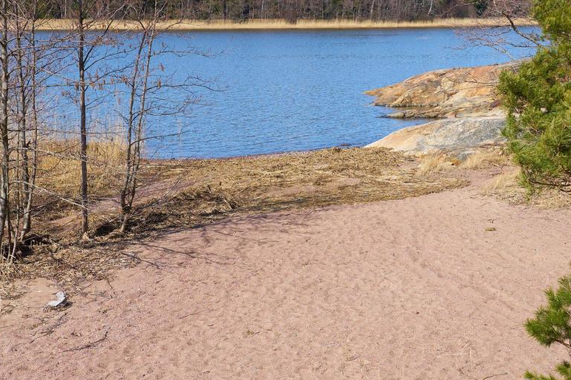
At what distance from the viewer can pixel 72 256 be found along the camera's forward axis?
8755 millimetres

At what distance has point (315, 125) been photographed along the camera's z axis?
72.5 ft

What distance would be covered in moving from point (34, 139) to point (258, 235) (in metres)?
2.81

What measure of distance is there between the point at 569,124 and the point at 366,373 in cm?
329

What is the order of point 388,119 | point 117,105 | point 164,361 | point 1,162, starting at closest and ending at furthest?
point 164,361 < point 1,162 < point 117,105 < point 388,119

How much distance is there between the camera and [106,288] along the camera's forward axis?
26.1 feet

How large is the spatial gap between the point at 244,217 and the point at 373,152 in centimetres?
609

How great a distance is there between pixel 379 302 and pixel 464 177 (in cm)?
573

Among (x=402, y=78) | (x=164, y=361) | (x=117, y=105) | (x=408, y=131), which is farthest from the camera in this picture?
(x=402, y=78)

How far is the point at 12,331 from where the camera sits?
6.97 meters

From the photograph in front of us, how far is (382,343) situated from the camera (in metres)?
6.75

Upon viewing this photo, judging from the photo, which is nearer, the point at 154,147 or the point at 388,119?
the point at 154,147

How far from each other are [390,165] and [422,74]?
18261 millimetres

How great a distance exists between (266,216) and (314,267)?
201 centimetres

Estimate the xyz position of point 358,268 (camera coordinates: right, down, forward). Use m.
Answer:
(0.79, 0.84, 8.48)

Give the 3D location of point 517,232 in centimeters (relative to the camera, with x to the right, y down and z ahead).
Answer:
(282, 52, 950)

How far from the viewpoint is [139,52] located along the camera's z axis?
30.5 feet

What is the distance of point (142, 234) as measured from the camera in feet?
31.6

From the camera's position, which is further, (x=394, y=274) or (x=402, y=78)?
(x=402, y=78)

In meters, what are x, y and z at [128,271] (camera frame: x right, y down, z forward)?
(-1.65, 0.86, 8.38)

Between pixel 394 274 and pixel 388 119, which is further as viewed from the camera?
pixel 388 119

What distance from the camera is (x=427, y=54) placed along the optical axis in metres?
47.1

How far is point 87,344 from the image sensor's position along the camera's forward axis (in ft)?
22.1
